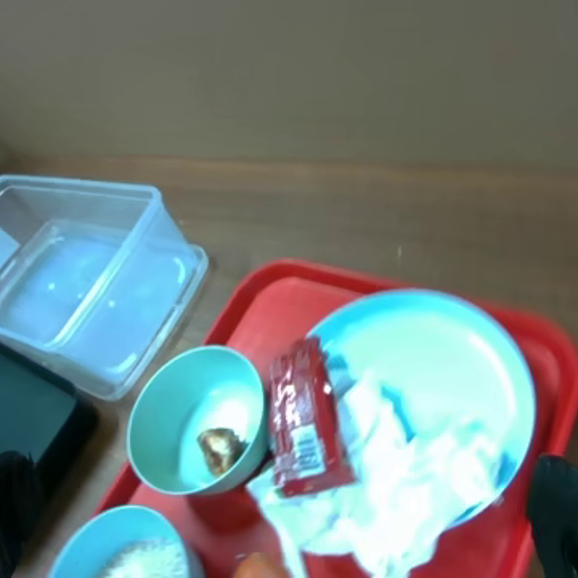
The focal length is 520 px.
Q1. Where would you grab the pale blue plate located at x=411, y=336, its right or left side, to pull it in toward the middle of the image?
A1. left

Q2. If you swept your gaze across the photo from one side edge to the other, which edge, right or left, should you start from to reach the pale blue plate located at x=411, y=336 as early as possible?
A2. right

